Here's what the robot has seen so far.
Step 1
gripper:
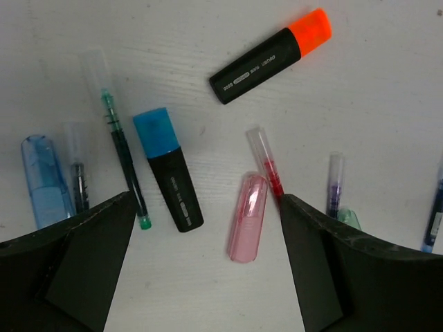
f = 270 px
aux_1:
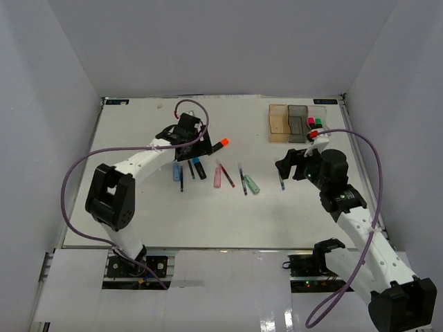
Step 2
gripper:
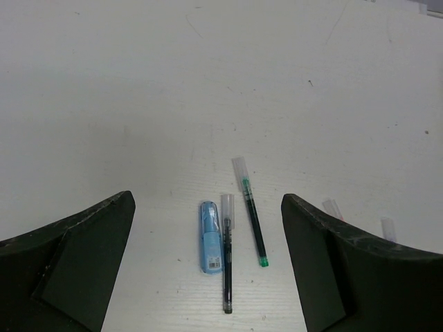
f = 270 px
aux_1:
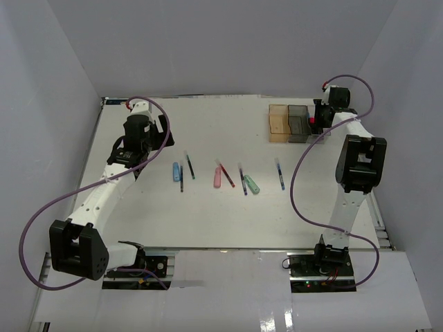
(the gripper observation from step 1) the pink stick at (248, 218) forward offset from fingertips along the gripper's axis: 1.5 inches
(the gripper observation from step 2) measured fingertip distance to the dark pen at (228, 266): 8.1 inches
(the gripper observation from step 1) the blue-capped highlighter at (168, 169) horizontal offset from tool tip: 1.3 inches to the left
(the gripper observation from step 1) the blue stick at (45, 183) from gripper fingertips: 4.9 inches
